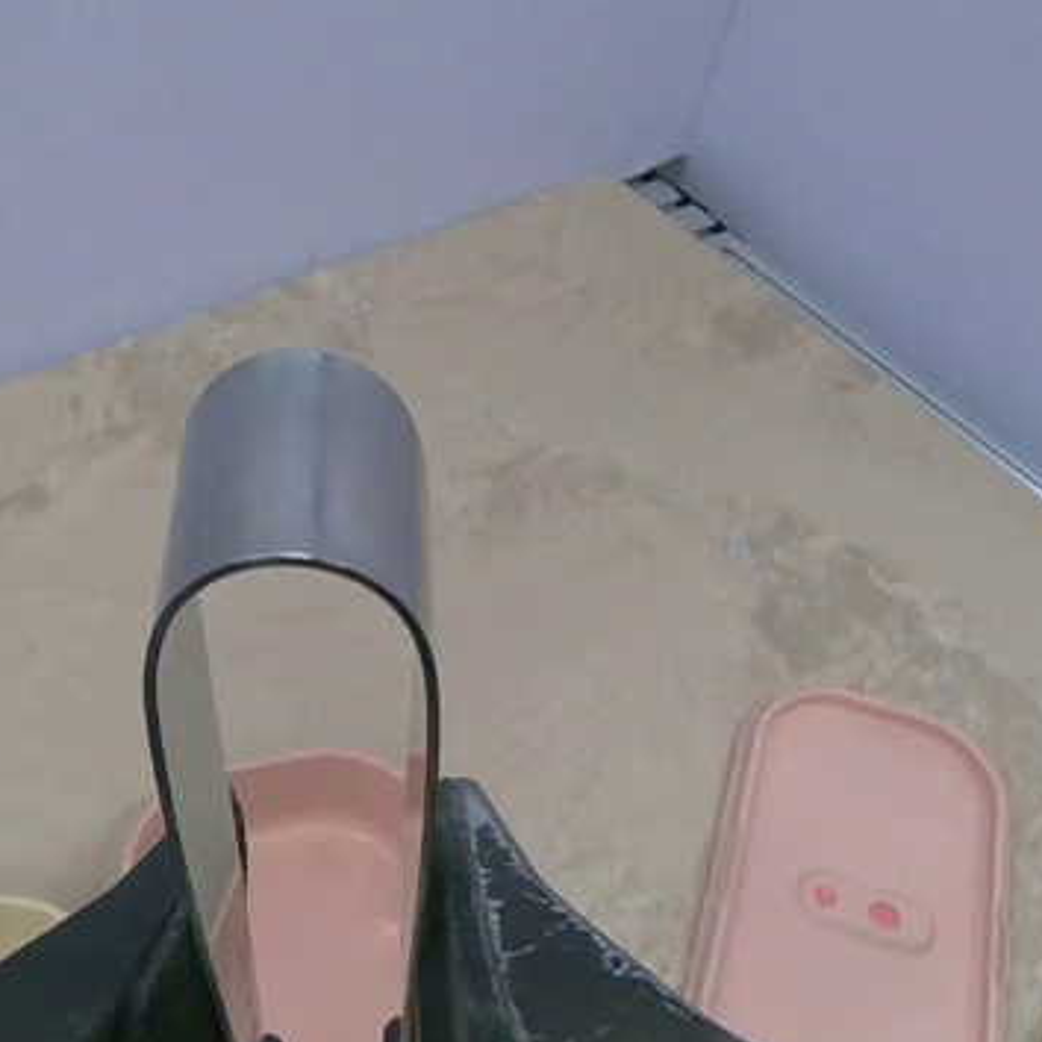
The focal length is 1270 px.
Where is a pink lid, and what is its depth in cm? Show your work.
Position in the image: (852, 913)
Edge pixels: (713, 877), (1002, 877)
Size in pixels = 1002 - 713 = 289 px
Physical size ~ 10.8 cm
Depth = focal length * physical size / size in pixels = 1270 * 10.8 / 289 = 47.5 cm
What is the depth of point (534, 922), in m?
0.104
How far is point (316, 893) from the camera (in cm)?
42.3
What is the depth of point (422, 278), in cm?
65.3
